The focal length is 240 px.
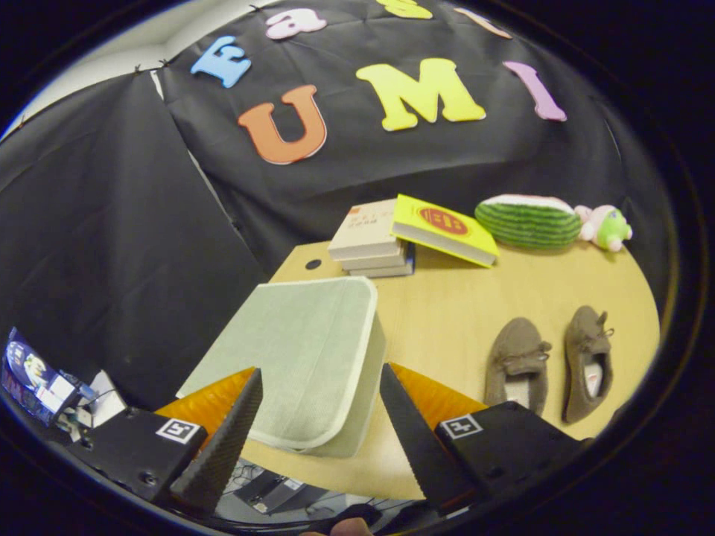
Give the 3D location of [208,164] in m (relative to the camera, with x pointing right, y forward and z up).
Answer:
(-0.586, 0.757, 0.499)

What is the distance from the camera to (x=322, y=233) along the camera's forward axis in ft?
3.02

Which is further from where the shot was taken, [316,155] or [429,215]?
[316,155]

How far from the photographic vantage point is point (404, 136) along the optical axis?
635 mm

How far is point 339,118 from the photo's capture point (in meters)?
0.63

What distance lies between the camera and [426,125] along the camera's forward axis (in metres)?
0.59

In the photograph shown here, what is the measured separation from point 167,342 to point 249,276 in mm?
531

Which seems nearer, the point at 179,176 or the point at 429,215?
the point at 429,215

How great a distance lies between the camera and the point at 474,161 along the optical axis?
2.067 ft

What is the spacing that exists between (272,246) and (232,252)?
0.19 m

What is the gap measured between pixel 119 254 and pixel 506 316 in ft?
3.75

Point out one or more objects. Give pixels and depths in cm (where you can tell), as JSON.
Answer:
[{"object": "light wooden table", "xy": [452, 313], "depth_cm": 45.2}, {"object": "box", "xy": [299, 357], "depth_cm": 23.8}, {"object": "red round emblem", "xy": [445, 225], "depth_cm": 53.9}, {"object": "green striped watermelon-shaped plush", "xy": [528, 221]}, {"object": "small pink-and-green plush toy", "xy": [605, 226]}]

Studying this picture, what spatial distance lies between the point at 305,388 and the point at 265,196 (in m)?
0.86

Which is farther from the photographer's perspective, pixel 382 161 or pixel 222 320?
pixel 222 320

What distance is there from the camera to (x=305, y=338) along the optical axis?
0.854ft

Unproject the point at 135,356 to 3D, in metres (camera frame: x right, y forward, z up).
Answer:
(-0.853, 0.568, -0.413)

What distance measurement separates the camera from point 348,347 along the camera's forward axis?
9.29 inches

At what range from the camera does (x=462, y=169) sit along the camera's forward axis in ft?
2.16
